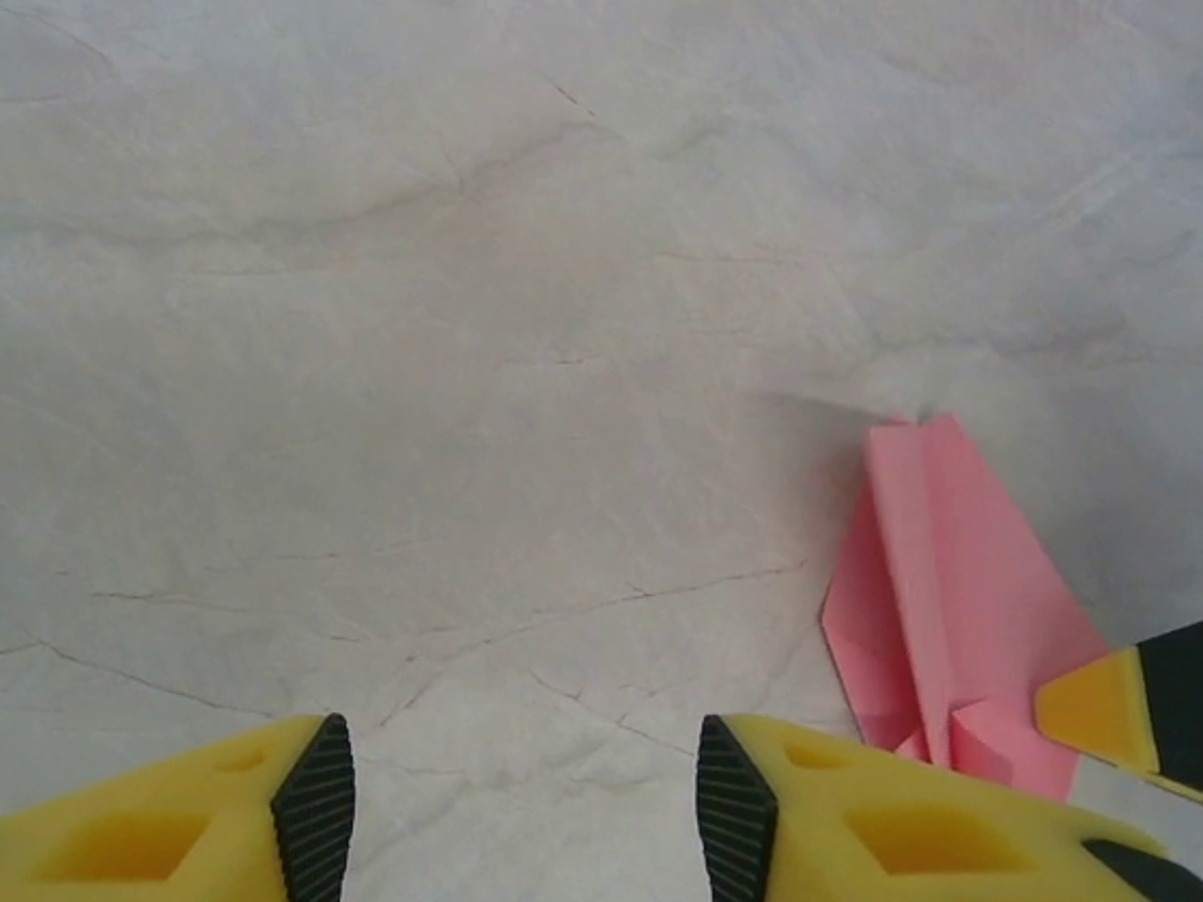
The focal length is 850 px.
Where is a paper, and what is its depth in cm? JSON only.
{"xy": [947, 618], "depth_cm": 27.6}
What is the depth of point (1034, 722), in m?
0.27
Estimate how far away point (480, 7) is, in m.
0.33
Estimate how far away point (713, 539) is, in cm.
27.7
